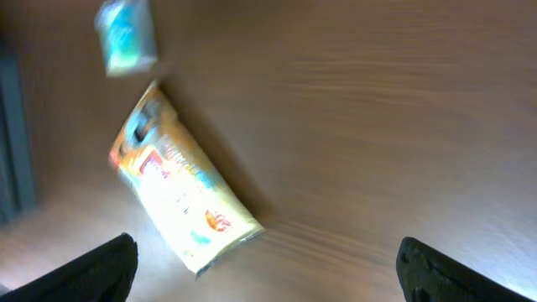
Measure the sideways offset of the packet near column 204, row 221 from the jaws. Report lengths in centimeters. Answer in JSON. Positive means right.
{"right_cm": -7.4}
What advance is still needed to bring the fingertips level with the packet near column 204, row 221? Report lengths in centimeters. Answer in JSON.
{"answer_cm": 18.3}
